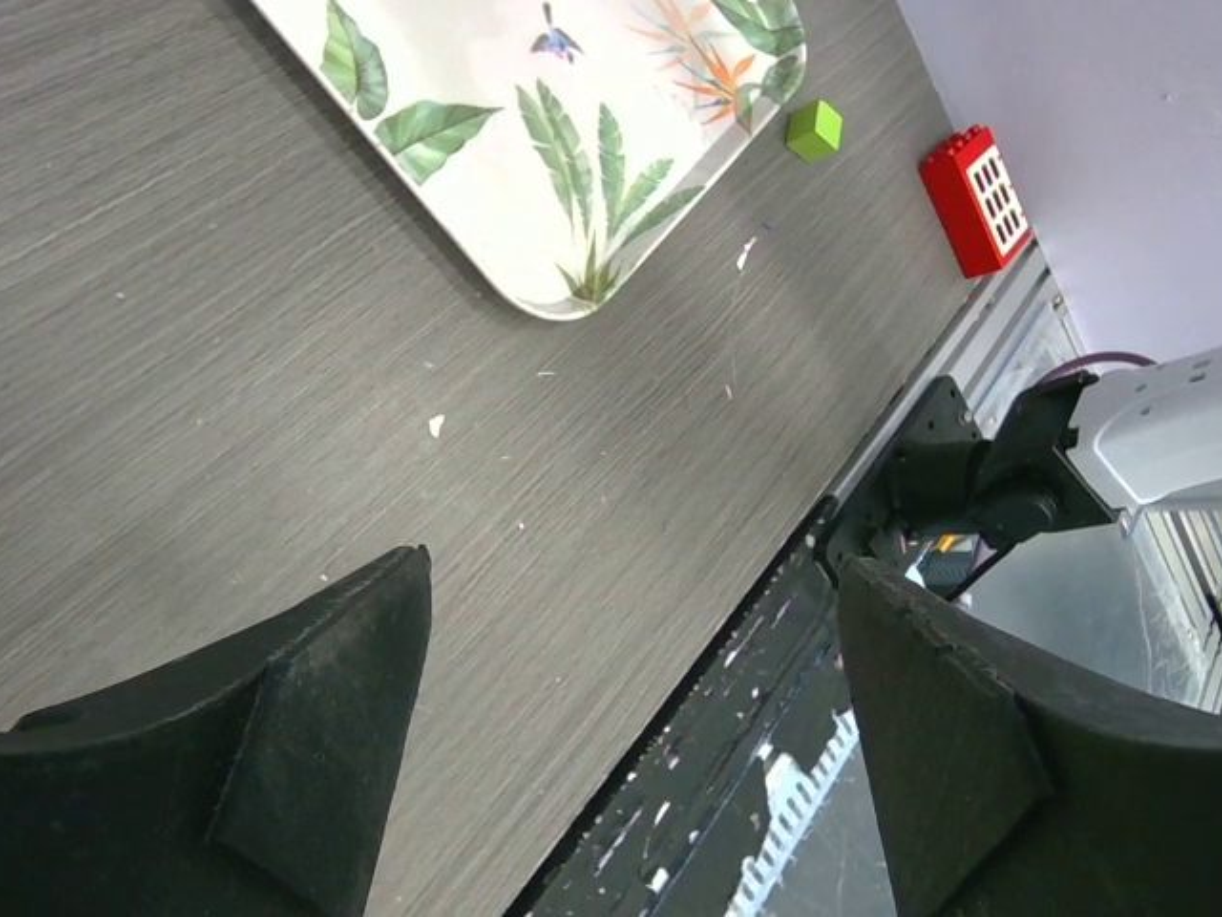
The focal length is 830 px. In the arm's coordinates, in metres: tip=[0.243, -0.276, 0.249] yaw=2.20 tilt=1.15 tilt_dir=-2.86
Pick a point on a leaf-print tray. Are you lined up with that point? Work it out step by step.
Leaf-print tray: pixel (558, 115)
Spot straight below the gripper: (292, 580)
Error right in the image ~ 0.109 m
Error up in the image ~ 0.237 m
Image right, in the arm's axes = (cos(yaw), sin(yaw)) = (cos(2.20), sin(2.20)) = (-0.589, 0.808)
Image up, in the arm's axes = (-sin(yaw), cos(yaw)) = (-0.808, -0.589)
Move = error right * image right + error up * image up = 0.109 * (-0.589, 0.808) + 0.237 * (-0.808, -0.589) = (-0.256, -0.052) m
Target = tip + move = (0.243, -0.276) + (-0.256, -0.052) = (-0.013, -0.328) m
Length of the move = sqrt((-0.256)**2 + (-0.052)**2) = 0.261 m
Lined up (within 0.02 m)? 0.261 >= 0.02, so no
